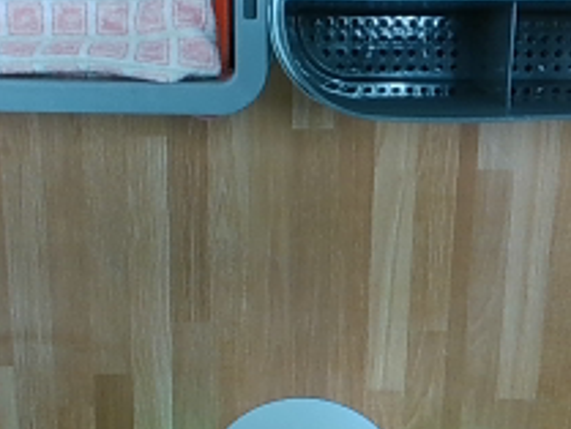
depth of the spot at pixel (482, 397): 59.4 centimeters
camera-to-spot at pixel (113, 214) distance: 55.4 centimeters
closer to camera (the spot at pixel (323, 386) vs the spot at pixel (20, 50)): the spot at pixel (20, 50)
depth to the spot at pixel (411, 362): 58.4 centimeters
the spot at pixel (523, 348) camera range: 58.2 centimeters
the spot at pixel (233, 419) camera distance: 59.7 centimeters
